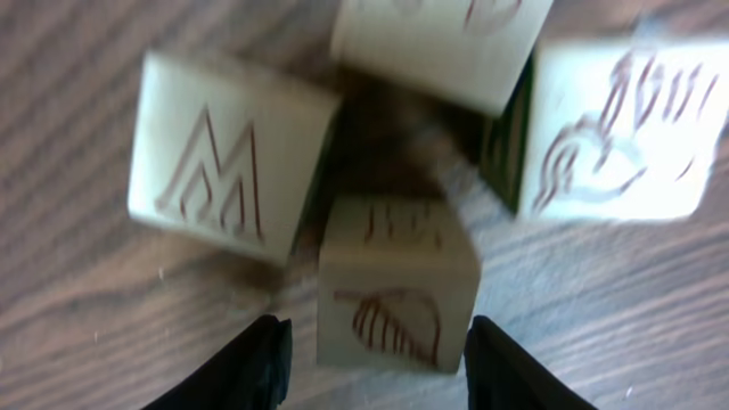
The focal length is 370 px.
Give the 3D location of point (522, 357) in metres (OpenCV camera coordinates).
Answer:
(0.030, 0.029, 0.070)

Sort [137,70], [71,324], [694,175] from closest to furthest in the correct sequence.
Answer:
[694,175]
[137,70]
[71,324]

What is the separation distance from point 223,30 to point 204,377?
0.235 ft

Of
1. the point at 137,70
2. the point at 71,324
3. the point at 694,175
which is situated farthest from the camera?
the point at 71,324

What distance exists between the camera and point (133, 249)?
10.4 cm

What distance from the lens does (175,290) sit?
0.109 meters

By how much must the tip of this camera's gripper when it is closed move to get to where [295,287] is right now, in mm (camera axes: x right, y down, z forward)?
(-19, -10, 11)

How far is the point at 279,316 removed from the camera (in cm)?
11.1

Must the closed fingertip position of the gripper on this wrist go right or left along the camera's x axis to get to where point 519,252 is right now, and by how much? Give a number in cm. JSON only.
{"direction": "right", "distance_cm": 4.3}

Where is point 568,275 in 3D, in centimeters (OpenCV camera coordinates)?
(5.6, 1.9, 10.2)

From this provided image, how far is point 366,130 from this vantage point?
0.089 metres

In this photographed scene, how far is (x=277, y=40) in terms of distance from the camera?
0.083m

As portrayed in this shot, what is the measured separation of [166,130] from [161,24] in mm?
38

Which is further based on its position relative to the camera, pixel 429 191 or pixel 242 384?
pixel 429 191

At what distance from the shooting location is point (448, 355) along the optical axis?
0.249 feet

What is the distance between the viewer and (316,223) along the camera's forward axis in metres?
0.099

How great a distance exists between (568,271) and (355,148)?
6.8 centimetres

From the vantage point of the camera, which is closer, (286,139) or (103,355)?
(286,139)

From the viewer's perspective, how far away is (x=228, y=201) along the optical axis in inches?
2.56

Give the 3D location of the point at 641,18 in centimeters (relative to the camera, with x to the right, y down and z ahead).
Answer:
(5.9, -4.0, 7.9)

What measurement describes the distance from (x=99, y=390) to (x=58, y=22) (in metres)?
0.114

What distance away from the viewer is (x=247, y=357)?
70 mm

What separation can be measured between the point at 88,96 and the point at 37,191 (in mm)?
33

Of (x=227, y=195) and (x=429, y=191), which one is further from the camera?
(x=429, y=191)

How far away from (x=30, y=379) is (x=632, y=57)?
186 mm

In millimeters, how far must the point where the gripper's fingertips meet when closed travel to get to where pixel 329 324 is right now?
24

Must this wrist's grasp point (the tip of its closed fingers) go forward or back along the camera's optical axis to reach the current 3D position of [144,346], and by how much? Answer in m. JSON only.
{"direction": "forward", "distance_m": 0.022}
